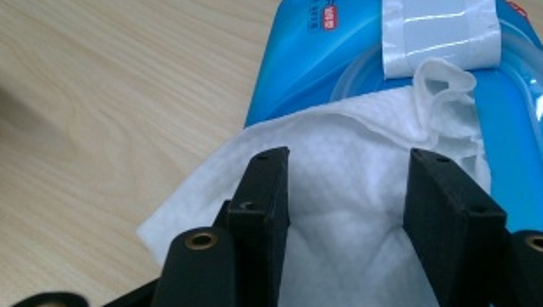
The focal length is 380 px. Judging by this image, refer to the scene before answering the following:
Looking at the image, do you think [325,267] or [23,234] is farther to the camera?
[23,234]

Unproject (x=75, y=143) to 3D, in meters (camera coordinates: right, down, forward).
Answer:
(-0.095, -0.005, 0.196)

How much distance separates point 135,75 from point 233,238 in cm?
18.1

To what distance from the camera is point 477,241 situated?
2.53 inches

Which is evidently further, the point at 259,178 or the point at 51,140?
the point at 51,140

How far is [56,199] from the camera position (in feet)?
0.581

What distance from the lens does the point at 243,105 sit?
21.1 centimetres

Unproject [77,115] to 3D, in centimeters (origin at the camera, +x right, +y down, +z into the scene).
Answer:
(-9.9, -2.0, 20.7)

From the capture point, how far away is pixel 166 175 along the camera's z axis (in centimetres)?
18.4

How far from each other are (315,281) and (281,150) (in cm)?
3.3

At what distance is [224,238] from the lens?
6.9 centimetres

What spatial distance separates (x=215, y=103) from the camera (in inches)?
8.33

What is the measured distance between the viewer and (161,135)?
19.9 cm

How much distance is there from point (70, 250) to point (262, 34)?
165 millimetres

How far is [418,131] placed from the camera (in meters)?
0.097

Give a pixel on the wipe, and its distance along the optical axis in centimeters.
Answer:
(325, 203), 9.6 centimeters

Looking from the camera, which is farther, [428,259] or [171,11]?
[171,11]

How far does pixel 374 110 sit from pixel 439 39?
0.144 feet
